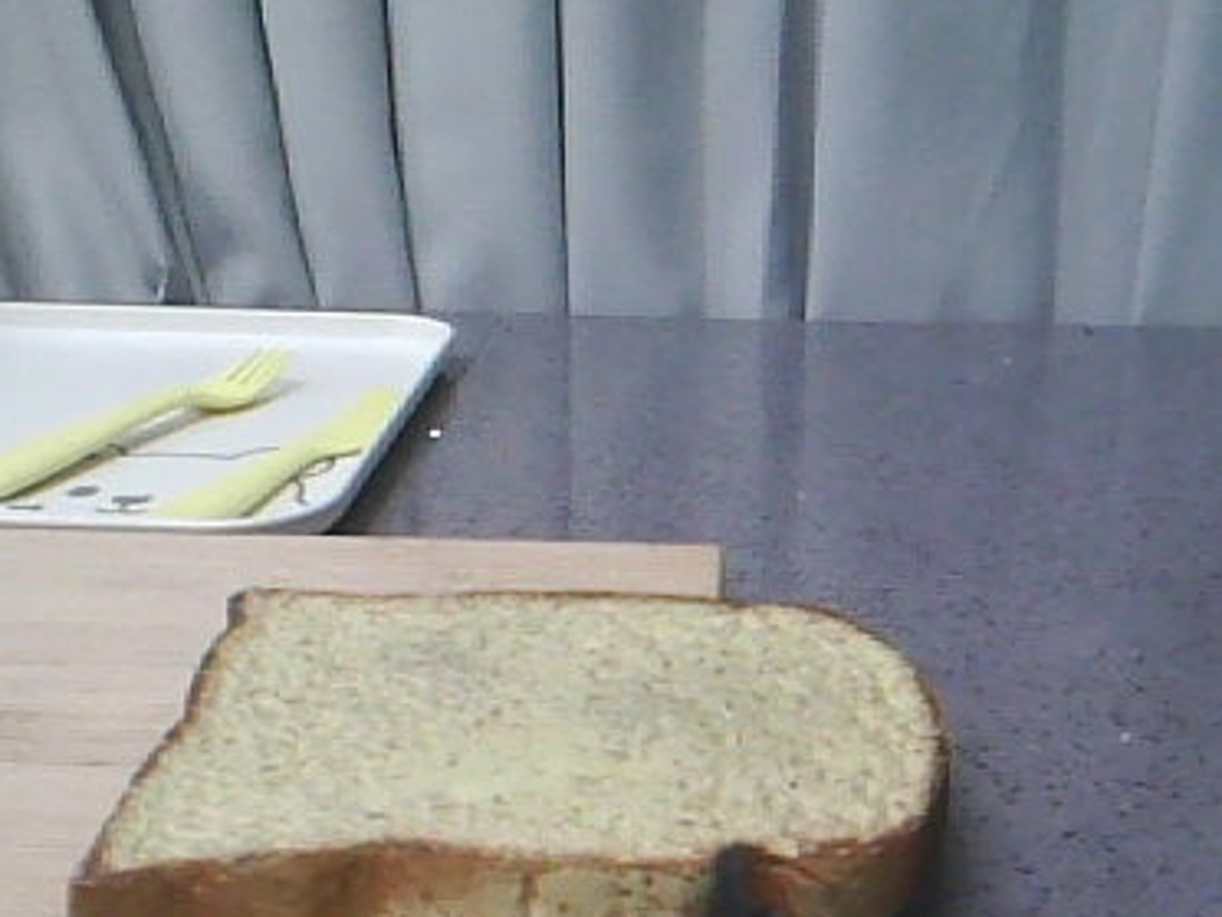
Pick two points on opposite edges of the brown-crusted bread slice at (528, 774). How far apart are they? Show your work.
Physical size ≈ 14.1 cm
Edges: (130, 783), (944, 765)
Size in the image = √((944 − 130)² + (783 − 765)²) = 814 px
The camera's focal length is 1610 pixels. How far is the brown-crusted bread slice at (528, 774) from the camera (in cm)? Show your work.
Distance from the camera = focal length × physical size / size in the image = 1610 × 14.1 / 814 = 27.9 cm
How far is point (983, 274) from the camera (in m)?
0.753
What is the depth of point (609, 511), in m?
0.511
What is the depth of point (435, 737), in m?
0.292
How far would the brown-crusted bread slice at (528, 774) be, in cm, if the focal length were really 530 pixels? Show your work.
Distance from the camera = focal length × physical size / size in the image = 530 × 14.1 / 814 = 9.2 cm
